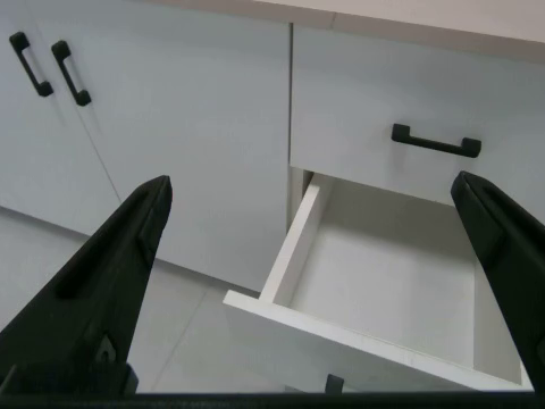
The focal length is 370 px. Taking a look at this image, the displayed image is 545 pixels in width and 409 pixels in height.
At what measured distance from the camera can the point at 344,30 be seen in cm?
37.9

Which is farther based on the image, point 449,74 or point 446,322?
point 446,322

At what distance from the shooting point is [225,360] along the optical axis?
2.798 feet

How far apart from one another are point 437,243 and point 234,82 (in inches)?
18.01

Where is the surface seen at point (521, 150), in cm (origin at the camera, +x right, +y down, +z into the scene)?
(29.1, -6.3, 41.7)

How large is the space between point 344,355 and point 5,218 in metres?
1.126

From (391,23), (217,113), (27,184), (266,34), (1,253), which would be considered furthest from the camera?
(1,253)

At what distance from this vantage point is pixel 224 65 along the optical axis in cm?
47.7

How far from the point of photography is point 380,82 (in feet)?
1.379

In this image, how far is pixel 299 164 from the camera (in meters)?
0.550

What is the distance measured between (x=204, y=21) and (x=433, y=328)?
0.544 metres

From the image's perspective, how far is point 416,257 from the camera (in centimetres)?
64.9

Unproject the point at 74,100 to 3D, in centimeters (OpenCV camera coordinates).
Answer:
(-32.9, -17.3, 63.1)

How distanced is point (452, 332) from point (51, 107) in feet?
2.524

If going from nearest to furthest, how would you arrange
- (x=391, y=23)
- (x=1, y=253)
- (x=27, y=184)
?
(x=391, y=23) → (x=27, y=184) → (x=1, y=253)

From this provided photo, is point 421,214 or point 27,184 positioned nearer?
point 421,214

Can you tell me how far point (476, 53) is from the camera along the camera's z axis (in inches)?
14.30

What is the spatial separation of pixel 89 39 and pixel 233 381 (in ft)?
2.344

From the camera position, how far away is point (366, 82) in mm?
426

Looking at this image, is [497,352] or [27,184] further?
[27,184]

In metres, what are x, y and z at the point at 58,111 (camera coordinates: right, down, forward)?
(-0.375, -0.162, 0.667)

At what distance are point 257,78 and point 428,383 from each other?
40.4 centimetres

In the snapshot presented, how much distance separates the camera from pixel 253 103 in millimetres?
503
